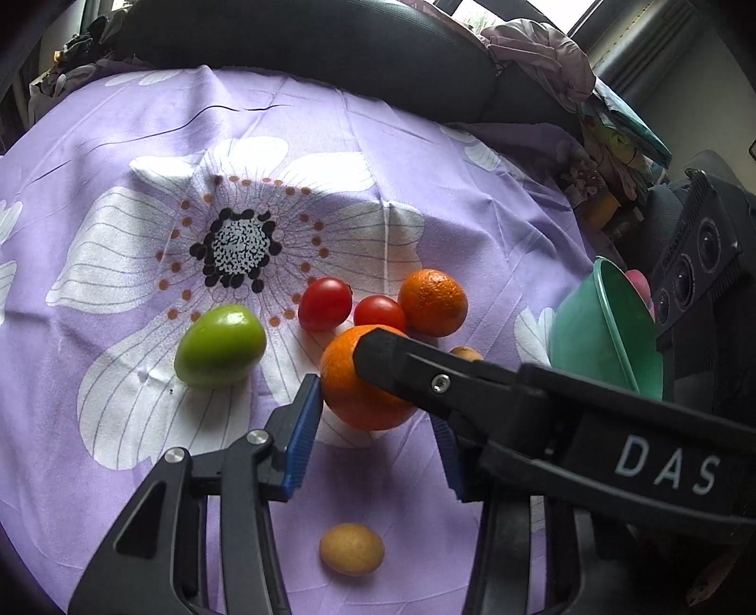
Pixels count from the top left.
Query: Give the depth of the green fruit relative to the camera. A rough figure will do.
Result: about 11cm
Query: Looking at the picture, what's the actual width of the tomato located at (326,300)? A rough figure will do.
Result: about 3cm
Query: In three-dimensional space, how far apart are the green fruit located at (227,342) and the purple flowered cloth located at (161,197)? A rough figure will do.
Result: about 10cm
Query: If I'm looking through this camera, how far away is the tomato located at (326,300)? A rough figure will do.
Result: about 14cm
